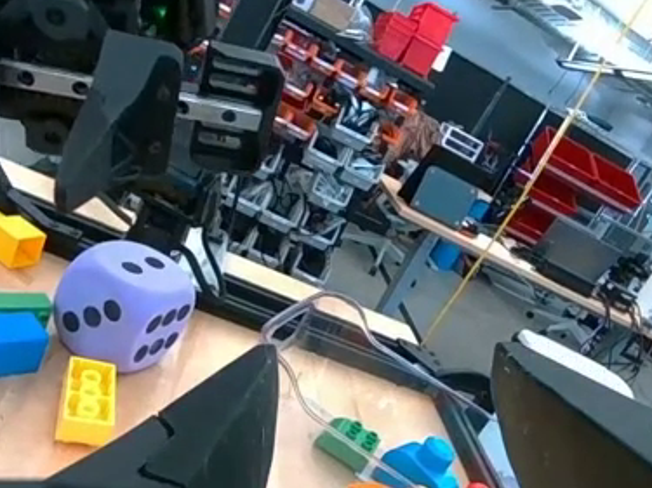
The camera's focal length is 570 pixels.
Taking 0.9 metres as the threshold, is pixel (x=284, y=303) beyond it from the camera?
A) Yes
B) No
=> B)
Which one is less deep in the scene, pixel (x=632, y=65) or pixel (x=80, y=443)?
A) pixel (x=632, y=65)
B) pixel (x=80, y=443)
=> B)
distance from camera to pixel (x=632, y=178)?
A) 7.2 metres
B) 5.0 metres
=> B)
